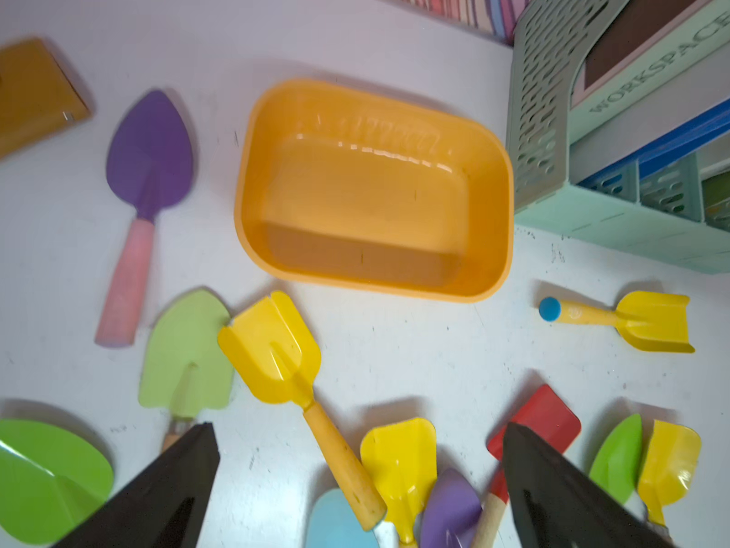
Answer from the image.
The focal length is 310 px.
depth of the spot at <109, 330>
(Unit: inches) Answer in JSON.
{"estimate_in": 9.1}

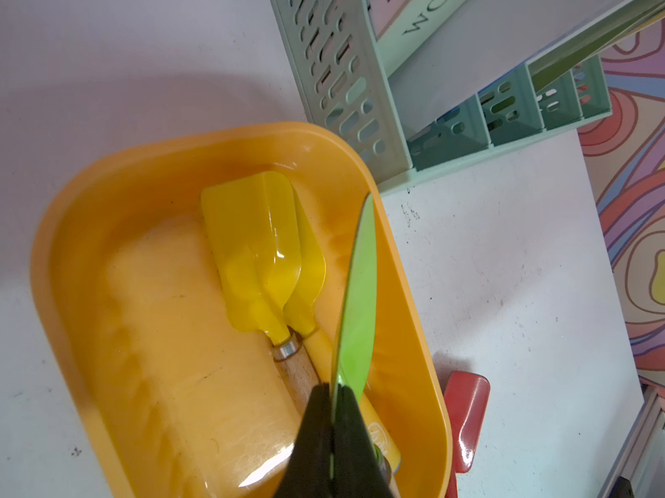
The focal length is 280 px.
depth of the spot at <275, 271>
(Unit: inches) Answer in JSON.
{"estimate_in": 7.0}

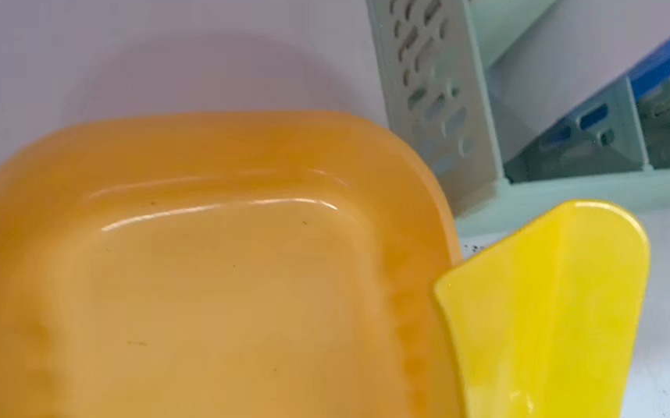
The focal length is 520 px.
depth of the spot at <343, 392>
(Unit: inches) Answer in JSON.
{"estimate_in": 9.6}

